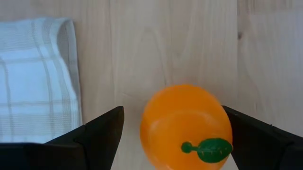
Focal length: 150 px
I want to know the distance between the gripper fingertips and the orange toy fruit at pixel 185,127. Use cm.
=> Roughly 4.4 cm
